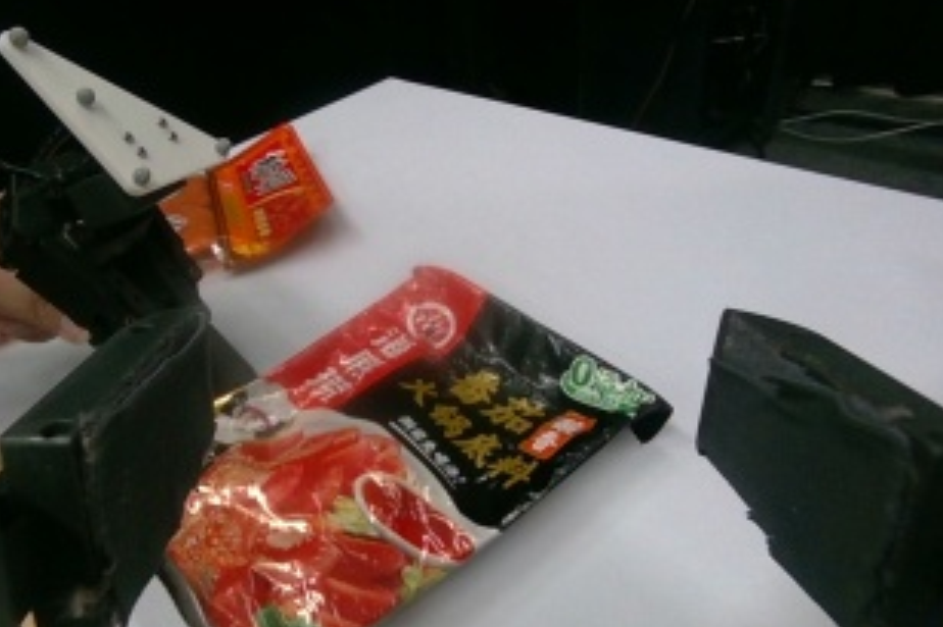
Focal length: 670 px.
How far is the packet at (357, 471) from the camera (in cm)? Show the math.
True size ≈ 20.1 cm
Endpoints: (175, 598), (558, 334)
Size in pixels = √((558 − 175)² + (598 − 334)²) = 465 px
Distance = focal length × true size ÷ size in pixels = 670 × 20.1 ÷ 465 = 29.0 cm
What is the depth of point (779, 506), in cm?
8.1
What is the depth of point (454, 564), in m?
0.243
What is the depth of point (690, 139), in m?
1.611
